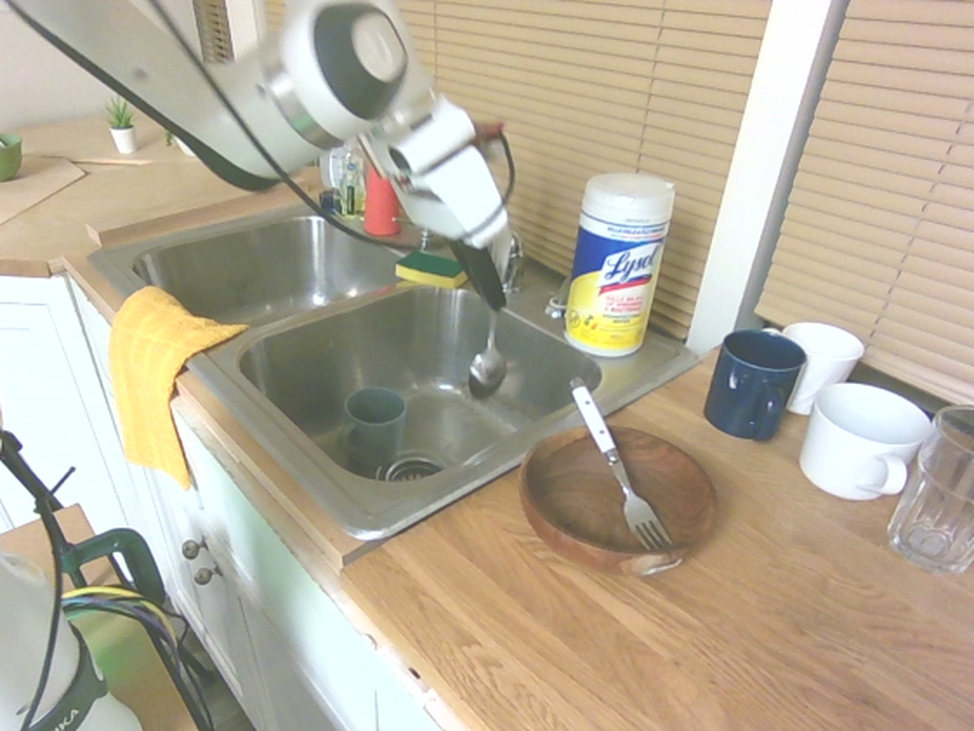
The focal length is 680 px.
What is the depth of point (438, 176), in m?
0.567
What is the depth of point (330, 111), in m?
0.504
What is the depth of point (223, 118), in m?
0.524
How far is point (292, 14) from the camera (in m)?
0.507
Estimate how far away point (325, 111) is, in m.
0.504
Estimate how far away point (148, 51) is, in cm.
46.1
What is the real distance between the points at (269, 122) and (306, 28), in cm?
7.0
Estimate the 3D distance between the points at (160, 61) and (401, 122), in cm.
20.1
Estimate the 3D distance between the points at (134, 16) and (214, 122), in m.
0.087
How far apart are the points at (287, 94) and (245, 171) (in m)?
0.077
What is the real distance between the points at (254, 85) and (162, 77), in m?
0.066
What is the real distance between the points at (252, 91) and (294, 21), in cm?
5.7
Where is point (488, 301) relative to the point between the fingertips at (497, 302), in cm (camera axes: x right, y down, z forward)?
-1.1, 0.1, -1.4
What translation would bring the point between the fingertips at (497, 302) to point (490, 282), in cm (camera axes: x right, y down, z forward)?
-1.0, -1.7, -2.5
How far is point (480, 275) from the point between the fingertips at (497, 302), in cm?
4.6
